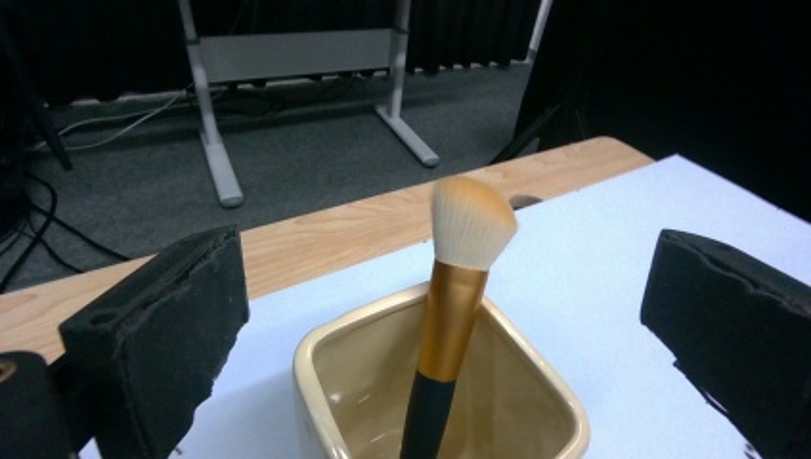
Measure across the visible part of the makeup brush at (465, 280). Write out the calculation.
Actual size ≈ 9.5 cm
Opposite edges: (448, 419), (478, 182)
Apparent size = √((478 − 448)² + (419 − 182)²) = 239 px
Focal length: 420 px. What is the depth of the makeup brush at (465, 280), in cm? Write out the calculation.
Depth = focal length × actual size ÷ apparent size = 420 × 9.5 ÷ 239 = 16.7 cm
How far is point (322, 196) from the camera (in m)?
1.428
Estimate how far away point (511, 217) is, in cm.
15.5
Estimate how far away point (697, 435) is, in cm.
25.4
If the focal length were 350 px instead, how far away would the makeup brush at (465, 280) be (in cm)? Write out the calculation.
Depth = focal length × actual size ÷ apparent size = 350 × 9.5 ÷ 239 = 13.9 cm
